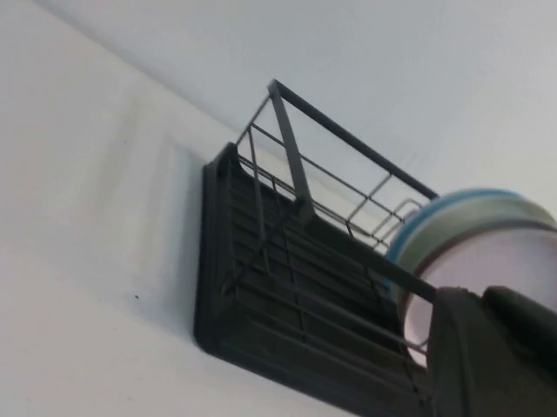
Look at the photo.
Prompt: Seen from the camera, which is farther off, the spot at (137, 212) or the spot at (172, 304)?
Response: The spot at (137, 212).

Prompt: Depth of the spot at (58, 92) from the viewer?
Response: About 58.9 cm.

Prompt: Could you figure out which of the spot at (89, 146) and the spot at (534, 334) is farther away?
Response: The spot at (89, 146).

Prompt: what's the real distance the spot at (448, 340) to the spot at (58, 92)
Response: About 58.0 cm.

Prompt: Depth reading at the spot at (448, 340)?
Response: About 10.1 cm.

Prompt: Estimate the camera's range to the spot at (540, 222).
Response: About 48.0 cm.

